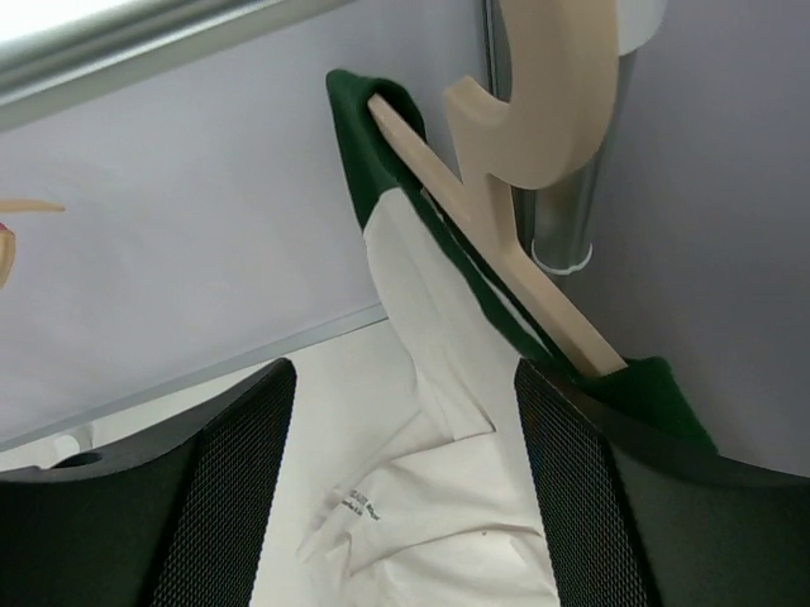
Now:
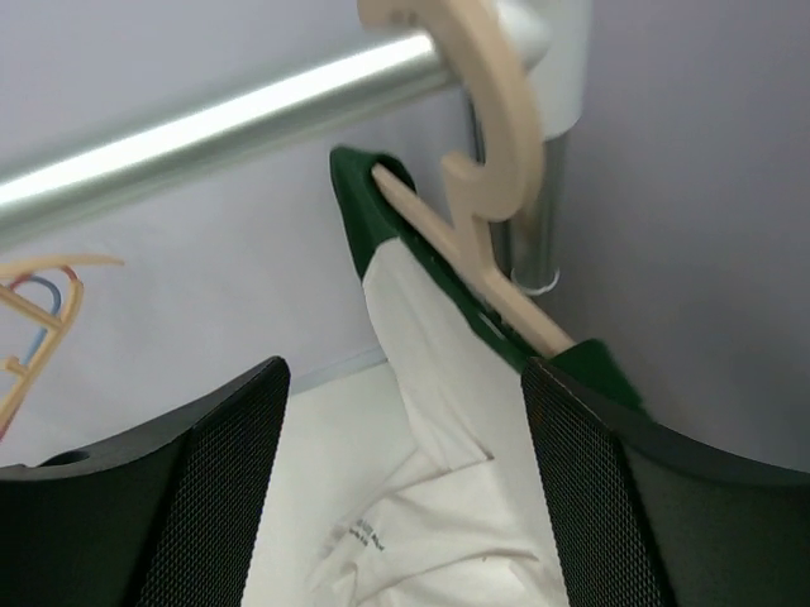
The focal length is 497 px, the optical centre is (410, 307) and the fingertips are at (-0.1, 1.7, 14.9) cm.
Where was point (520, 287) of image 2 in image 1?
[542, 266]
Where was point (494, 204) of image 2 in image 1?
[521, 164]
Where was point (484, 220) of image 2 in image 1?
[506, 184]
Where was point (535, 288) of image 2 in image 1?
[563, 268]
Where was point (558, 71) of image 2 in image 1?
out of view
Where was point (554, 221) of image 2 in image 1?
[595, 191]
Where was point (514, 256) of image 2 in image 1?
[536, 224]
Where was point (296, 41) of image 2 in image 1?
out of view
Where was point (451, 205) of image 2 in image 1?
[458, 154]
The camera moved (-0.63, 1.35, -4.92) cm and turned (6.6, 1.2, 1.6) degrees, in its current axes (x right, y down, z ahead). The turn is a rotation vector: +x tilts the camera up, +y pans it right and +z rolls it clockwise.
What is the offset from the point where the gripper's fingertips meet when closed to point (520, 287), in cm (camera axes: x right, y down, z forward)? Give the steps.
Same point in image 1: (542, 266)
Lens distortion: small
Corrected for the turn = (542, 266) rotated by (-6.6, -1.2, -1.6) degrees = (530, 320)
Shift in y = 320 − 287 = 33 px
Pixels from centre = 320 − 307 = 13 px
Depth = (focal length × move down − pixels from centre × move ahead) ÷ shift = (497 × 1.35 − 13 × (-4.92)) ÷ 33 = (670.95 − (-63.96)) ÷ 33 = 734.91 ÷ 33 = 22.3 cm
Right of the camera = (x − centre x) × depth ÷ focal length = (520 − 410) × 22.3 ÷ 497 = 4.9 cm
Down from the camera = (y − centre y) × depth ÷ focal length = (287 − 307) × 22.3 ÷ 497 = -0.9 cm
From the fingertips = (right, down, depth) − fingertips = (4.9, -0.9, 22.3) − (-0.1, 1.7, 14.9) = (5.0, -2.6, 7.4) cm
If I closed now, would that point be between the fingertips? no
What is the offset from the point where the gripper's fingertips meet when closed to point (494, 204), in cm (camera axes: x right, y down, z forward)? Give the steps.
Same point in image 1: (521, 164)
Lens distortion: small
Corrected for the turn = (521, 164) rotated by (-6.6, -1.2, -1.6) degrees = (504, 222)
Shift in y = 222 − 204 = 18 px
Pixels from centre = 222 − 307 = -85 px
Depth = (focal length × move down − pixels from centre × move ahead) ÷ shift = (497 × 1.35 − (-85) × (-4.92)) ÷ 18 = (670.95 − 418.2) ÷ 18 = 252.75 ÷ 18 = 14.0 cm
Right of the camera = (x − centre x) × depth ÷ focal length = (494 − 410) × 14.0 ÷ 497 = 2.4 cm
Down from the camera = (y − centre y) × depth ÷ focal length = (204 − 307) × 14.0 ÷ 497 = -2.9 cm
From the fingertips = (right, down, depth) − fingertips = (2.4, -2.9, 14.0) − (-0.1, 1.7, 14.9) = (2.5, -4.6, -0.9) cm
If I closed now, would that point be between the fingertips? no
